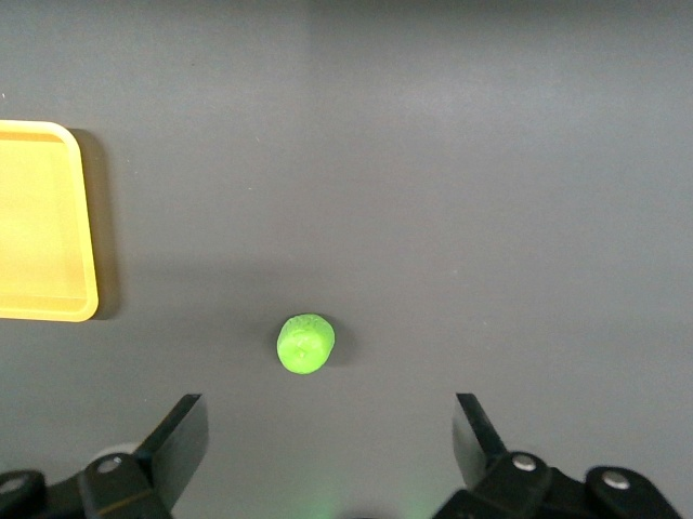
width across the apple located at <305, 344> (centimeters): 7.3
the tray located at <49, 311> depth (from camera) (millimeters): 584
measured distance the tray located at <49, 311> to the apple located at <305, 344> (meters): 0.373
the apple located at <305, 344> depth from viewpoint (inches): 20.8
